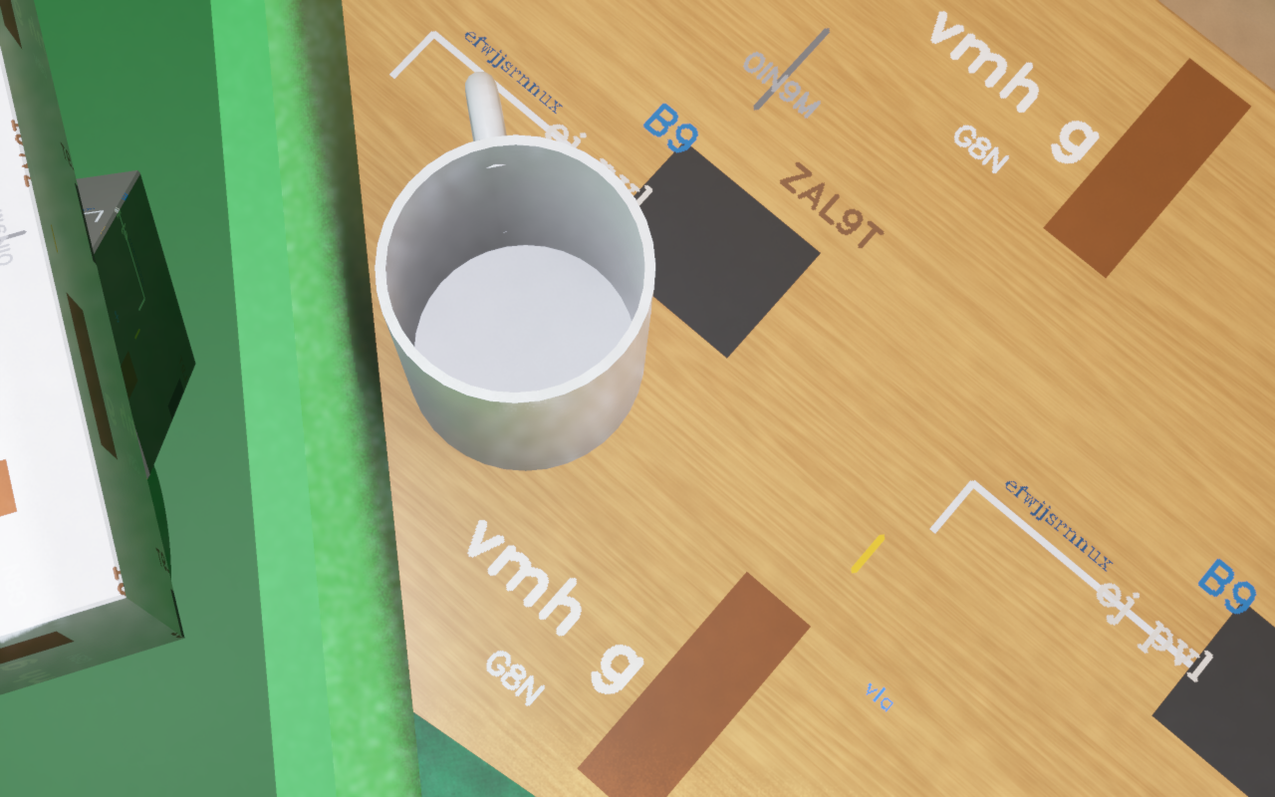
**Question:** What's the camera depth reading for the mug located at 517,294? Report lengths in centimetres. A rough figure will do.
**Answer:** 64 cm

**Question:** Estimate how far from the lens the point at 621,447 is. Report lengths in centimetres. A rough figure will do.
**Answer:** 64 cm

**Question:** Depth to the point at 507,336, please. Report lengths in centimetres. A rough figure will do.
**Answer:** 64 cm

**Question:** What's the depth to the point at 177,220? Report lengths in centimetres. A rough figure will do.
**Answer:** 65 cm

**Question:** From this vantage point, how far off is the point at 25,694? Report lengths in centimetres. A rough figure will do.
**Answer:** 61 cm

**Question:** distance camera the point at 210,179
Report lengths in centimetres. A rough figure will do.
**Answer:** 65 cm

**Question:** Along the viewing direction, how far away is the point at 499,197? Report lengths in centimetres. A rough figure will do.
**Answer:** 60 cm

**Question:** How far away from the viewer does the point at 1003,741 sit? Report lengths in centimetres. A rough figure will do.
**Answer:** 62 cm

